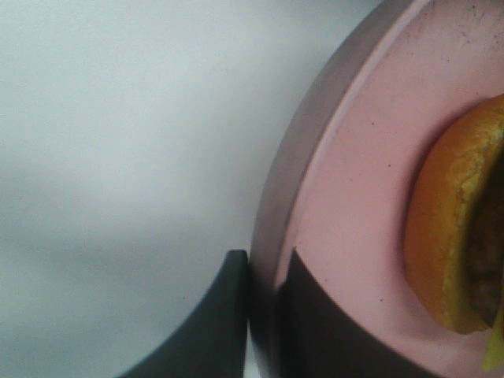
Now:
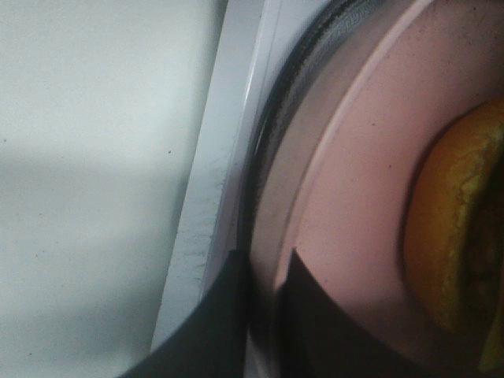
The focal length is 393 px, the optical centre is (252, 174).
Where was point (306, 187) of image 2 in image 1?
moved
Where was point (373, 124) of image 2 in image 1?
moved
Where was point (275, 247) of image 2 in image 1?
moved
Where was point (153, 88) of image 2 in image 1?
hidden
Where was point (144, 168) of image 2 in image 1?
hidden
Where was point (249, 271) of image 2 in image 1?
on the gripper
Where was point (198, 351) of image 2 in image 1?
on the gripper
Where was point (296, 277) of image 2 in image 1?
on the gripper
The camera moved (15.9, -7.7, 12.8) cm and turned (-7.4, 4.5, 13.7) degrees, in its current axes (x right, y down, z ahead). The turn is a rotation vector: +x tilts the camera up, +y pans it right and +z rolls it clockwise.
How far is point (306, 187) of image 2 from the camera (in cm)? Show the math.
Same point in image 1: it moved, so can't triangulate
Depth by eye: about 8.6 cm
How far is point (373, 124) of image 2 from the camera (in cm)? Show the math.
Same point in image 1: it moved, so can't triangulate
Depth by eye: about 12.4 cm
